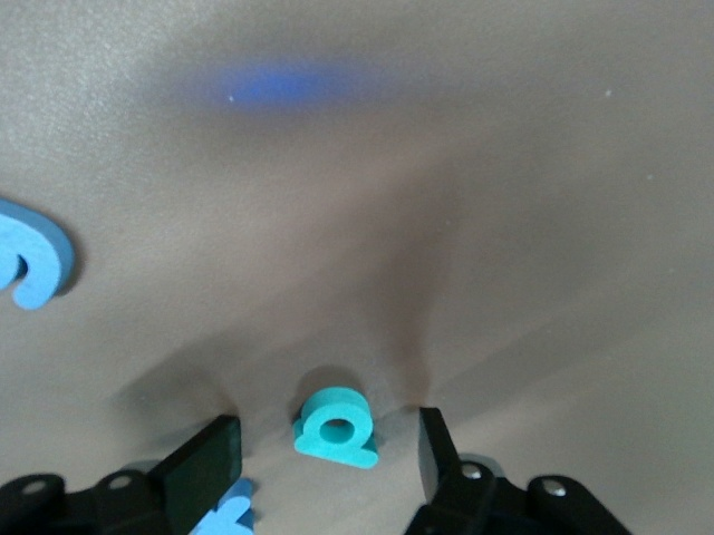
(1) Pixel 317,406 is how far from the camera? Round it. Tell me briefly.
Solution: Approximately 14 cm.
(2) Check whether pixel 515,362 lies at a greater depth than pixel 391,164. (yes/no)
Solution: Yes
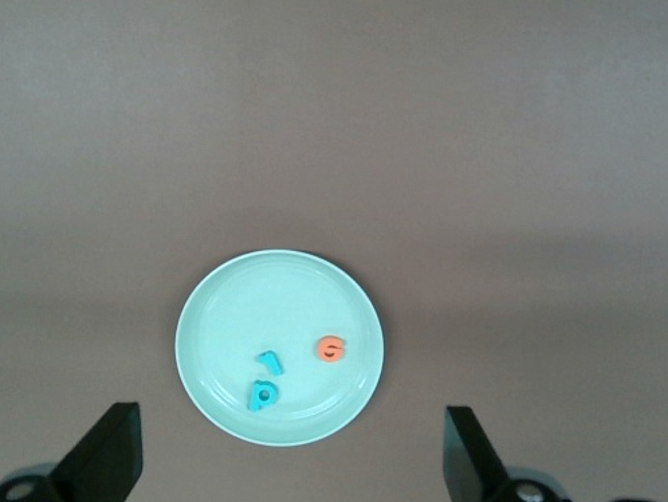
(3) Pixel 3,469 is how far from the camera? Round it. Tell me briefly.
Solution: Approximately 56 cm.
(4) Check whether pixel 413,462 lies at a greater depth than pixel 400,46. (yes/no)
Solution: Yes
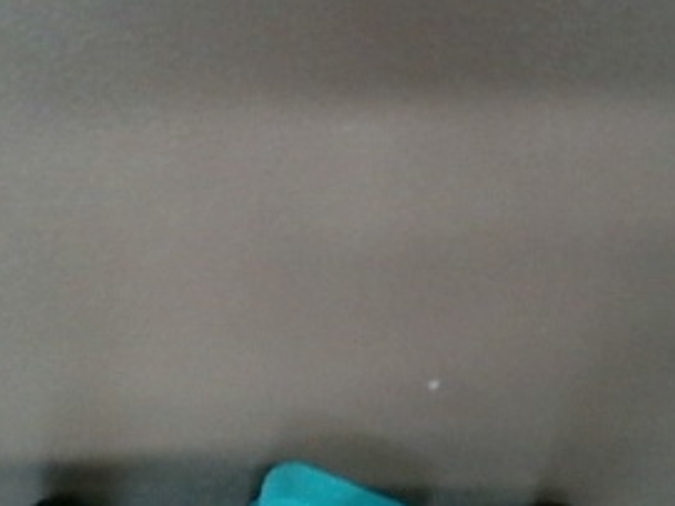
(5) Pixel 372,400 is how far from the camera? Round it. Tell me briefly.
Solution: Approximately 14 cm.
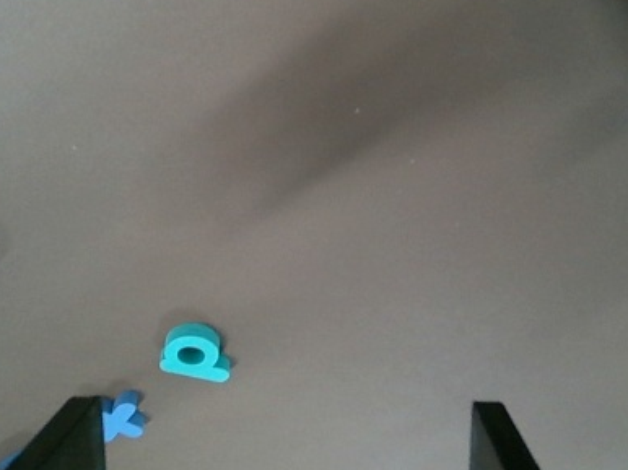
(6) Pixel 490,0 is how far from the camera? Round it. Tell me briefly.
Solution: Approximately 21 cm.
